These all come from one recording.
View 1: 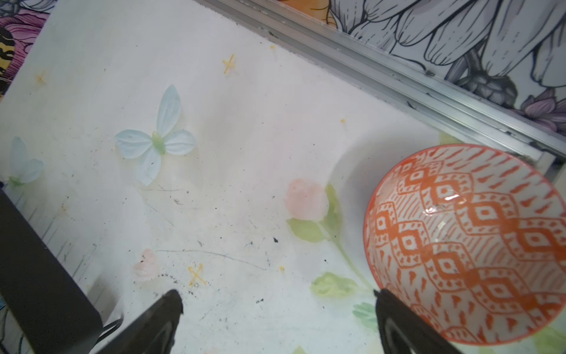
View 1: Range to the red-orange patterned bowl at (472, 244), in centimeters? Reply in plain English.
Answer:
From where the picture was taken, the red-orange patterned bowl at (472, 244) is about 16.2cm away.
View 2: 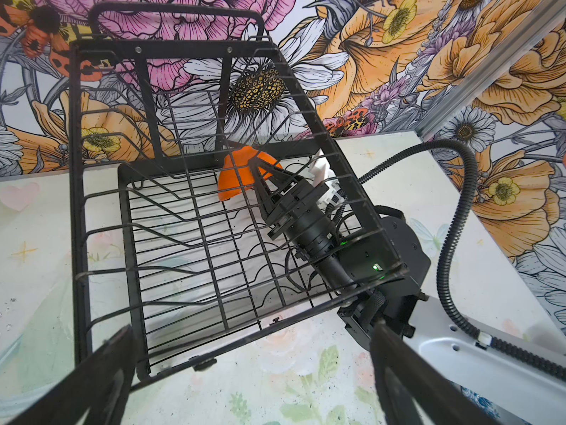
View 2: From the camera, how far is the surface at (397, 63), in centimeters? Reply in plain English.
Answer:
The picture puts the surface at (397, 63) at a depth of 50.3cm.
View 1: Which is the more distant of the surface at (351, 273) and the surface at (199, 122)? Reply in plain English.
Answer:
Out of the surface at (351, 273) and the surface at (199, 122), the one further from the camera is the surface at (199, 122).
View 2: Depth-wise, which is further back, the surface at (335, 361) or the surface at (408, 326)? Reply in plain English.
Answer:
Of the surface at (335, 361) and the surface at (408, 326), the more remote from the camera is the surface at (335, 361).
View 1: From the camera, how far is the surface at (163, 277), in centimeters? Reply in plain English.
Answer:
The surface at (163, 277) sits 22.5cm from the camera.
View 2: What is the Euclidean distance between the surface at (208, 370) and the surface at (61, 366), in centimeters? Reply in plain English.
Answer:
The straight-line distance between the surface at (208, 370) and the surface at (61, 366) is 18.1cm.
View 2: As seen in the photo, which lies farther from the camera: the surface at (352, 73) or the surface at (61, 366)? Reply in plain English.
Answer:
Between the surface at (352, 73) and the surface at (61, 366), the more distant from the lens is the surface at (352, 73).
